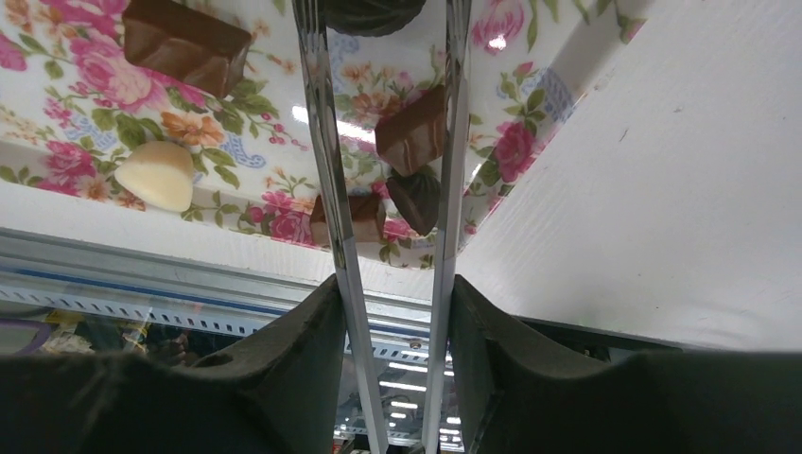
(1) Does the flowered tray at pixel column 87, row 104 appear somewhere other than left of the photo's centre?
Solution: no
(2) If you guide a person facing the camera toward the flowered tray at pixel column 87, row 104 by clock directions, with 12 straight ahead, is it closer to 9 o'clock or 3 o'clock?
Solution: 3 o'clock
